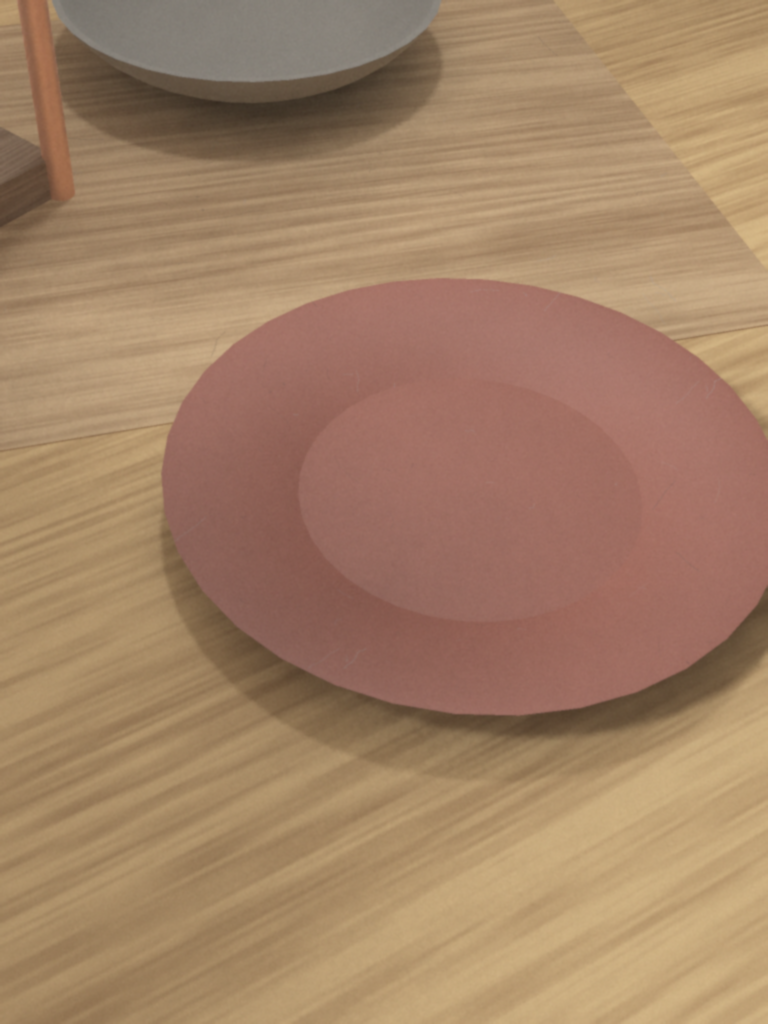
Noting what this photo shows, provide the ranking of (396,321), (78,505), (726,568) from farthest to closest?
1. (396,321)
2. (78,505)
3. (726,568)

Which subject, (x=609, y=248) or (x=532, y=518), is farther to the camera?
(x=609, y=248)

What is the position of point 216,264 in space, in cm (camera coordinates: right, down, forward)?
(-5.8, -8.6, 49.0)

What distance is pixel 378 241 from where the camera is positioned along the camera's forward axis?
502 millimetres

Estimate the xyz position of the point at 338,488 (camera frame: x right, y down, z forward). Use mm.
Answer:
(-13, -7, 409)

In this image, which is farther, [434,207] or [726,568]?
[434,207]

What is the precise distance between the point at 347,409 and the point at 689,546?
11.3 centimetres

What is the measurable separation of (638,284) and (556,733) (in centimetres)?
19.5

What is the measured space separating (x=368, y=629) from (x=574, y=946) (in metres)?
0.095

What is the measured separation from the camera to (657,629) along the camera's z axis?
0.365 m

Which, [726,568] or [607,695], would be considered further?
[726,568]

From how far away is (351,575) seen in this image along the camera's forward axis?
385 millimetres

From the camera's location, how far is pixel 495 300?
1.504 feet

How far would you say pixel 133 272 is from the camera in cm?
48.5

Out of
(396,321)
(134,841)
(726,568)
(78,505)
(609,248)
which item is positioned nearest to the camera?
(134,841)

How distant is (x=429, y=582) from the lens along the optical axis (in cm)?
38.4

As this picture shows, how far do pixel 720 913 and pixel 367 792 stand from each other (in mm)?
87

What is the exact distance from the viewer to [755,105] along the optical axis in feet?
1.901

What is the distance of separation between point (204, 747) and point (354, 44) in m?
0.355

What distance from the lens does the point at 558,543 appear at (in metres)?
0.396

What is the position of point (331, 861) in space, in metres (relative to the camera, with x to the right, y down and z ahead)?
(-0.012, 0.081, 0.329)

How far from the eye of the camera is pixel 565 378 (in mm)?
442

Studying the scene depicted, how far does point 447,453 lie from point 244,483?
6.3 cm
